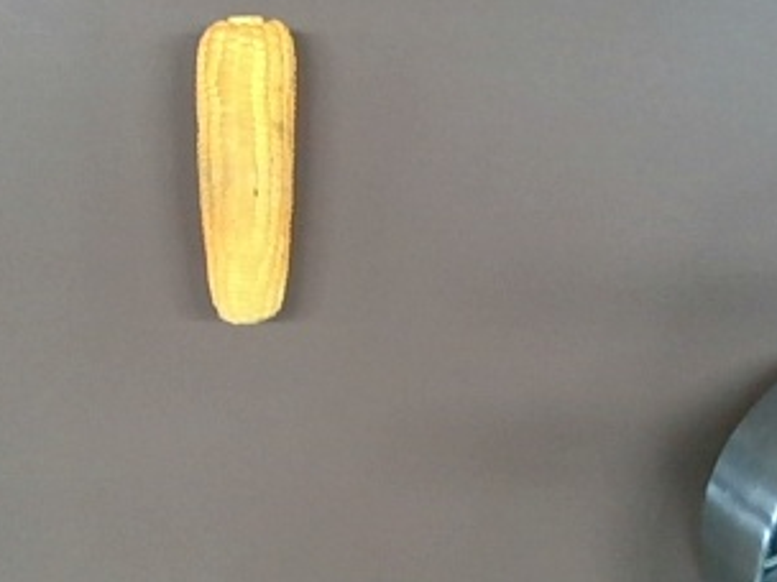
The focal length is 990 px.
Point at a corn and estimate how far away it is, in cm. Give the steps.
Position in the image: (244, 57)
Edge pixels: (246, 16), (246, 322)
Apparent span = 322 - 16 = 306 px
Physical span ≈ 15.5 cm
Distance from the camera = focal length · physical span / apparent span = 990 · 15.5 / 306 = 50.1 cm
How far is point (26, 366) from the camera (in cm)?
56.4
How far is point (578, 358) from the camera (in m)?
0.566
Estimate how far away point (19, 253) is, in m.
0.548
